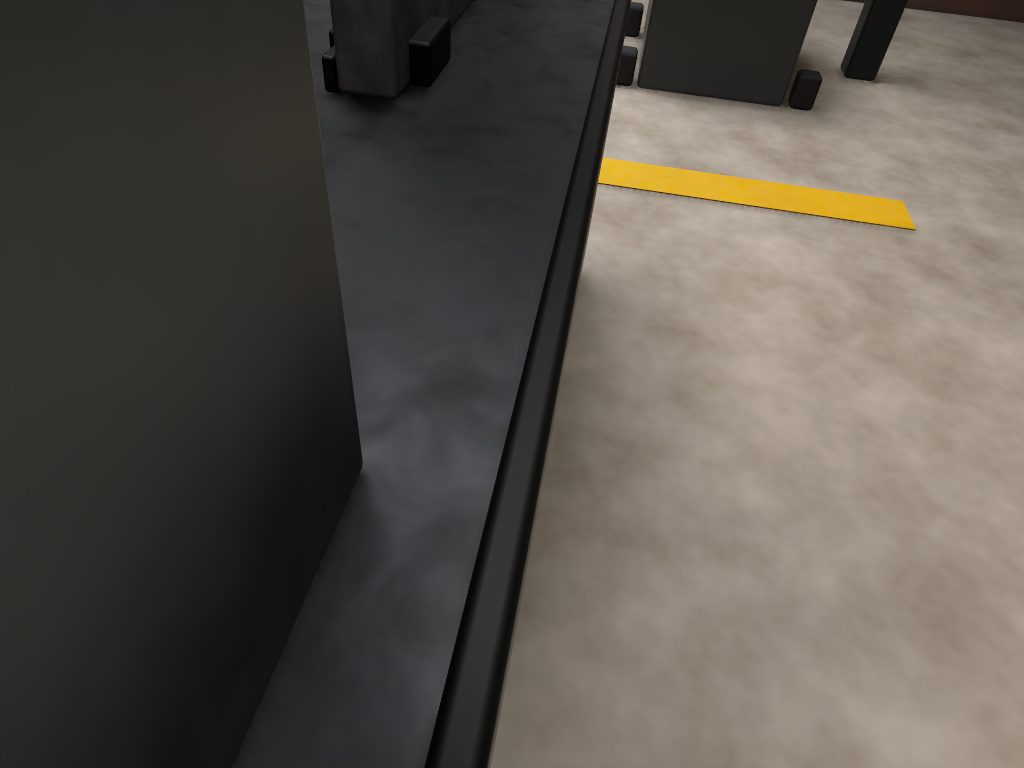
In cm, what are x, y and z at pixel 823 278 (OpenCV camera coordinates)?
(95.3, -32.3, 211.2)

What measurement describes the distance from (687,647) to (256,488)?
1139 millimetres

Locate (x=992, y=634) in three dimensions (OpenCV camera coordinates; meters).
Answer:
(0.897, 0.467, 1.288)

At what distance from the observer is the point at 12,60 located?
123mm

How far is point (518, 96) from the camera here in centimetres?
80.7

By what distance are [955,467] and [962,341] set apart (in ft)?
1.716

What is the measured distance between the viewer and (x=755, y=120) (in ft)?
9.687

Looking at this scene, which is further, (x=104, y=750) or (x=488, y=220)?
(x=488, y=220)

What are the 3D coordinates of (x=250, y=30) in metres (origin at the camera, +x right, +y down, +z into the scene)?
(-0.075, -0.102, 0.199)

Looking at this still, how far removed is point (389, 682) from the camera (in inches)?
12.33

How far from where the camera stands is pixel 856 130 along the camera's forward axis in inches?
116.10

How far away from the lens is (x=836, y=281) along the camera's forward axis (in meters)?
2.105

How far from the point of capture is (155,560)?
0.197m

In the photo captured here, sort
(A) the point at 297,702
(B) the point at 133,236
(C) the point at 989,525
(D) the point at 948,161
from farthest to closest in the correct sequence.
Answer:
(D) the point at 948,161 > (C) the point at 989,525 > (A) the point at 297,702 > (B) the point at 133,236

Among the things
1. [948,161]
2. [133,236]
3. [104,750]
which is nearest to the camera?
[133,236]

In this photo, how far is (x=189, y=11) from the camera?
0.170m

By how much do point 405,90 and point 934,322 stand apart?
1798 mm

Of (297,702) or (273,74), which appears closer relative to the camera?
(273,74)

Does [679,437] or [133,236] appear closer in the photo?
[133,236]

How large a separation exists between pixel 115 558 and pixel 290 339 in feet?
0.352

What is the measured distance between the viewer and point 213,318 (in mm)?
206

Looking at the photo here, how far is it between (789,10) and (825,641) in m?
2.579

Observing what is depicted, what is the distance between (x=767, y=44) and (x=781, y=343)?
171.0cm
